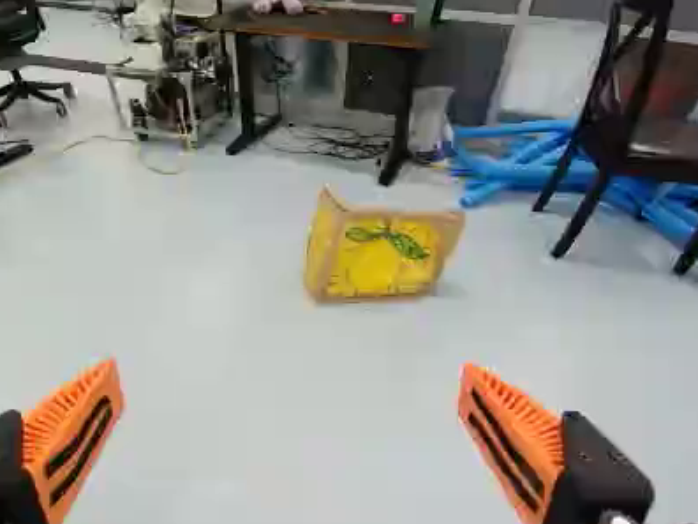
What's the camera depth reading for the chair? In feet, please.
around 4.4 feet
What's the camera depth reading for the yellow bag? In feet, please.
around 4.5 feet
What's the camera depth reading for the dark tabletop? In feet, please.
around 5.8 feet
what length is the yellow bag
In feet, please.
around 1.5 feet
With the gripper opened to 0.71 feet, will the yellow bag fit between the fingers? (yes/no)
no
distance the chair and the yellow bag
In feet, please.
around 3.1 feet
